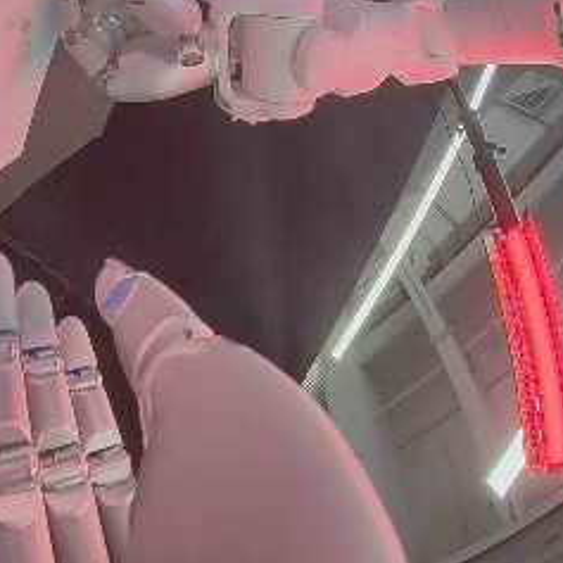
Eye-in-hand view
* **camera range to pixel (428, 457) (meters):** 2.5
* **camera range to pixel (184, 205) (meters):** 1.1
* **depth of pixel (74, 233) (meters):** 0.9
